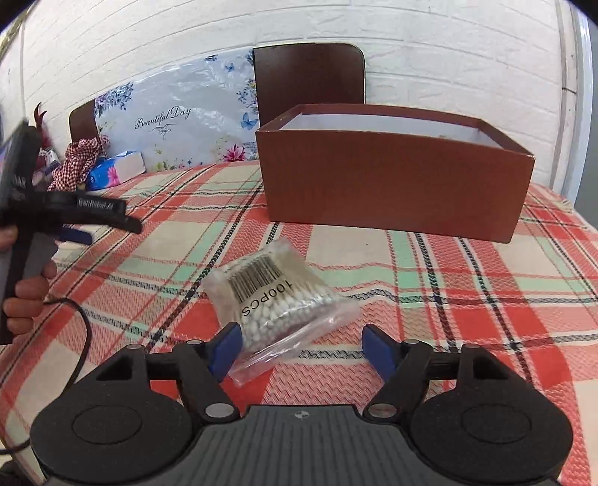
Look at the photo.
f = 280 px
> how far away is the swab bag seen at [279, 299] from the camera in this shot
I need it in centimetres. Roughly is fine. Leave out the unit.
14
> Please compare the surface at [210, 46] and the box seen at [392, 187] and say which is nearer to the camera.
box seen at [392, 187]
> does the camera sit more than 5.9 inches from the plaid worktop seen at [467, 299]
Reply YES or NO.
YES
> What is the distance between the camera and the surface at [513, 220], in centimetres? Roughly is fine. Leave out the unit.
23
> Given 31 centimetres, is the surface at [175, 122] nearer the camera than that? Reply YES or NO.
NO
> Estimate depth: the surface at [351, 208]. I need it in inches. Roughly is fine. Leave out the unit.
11
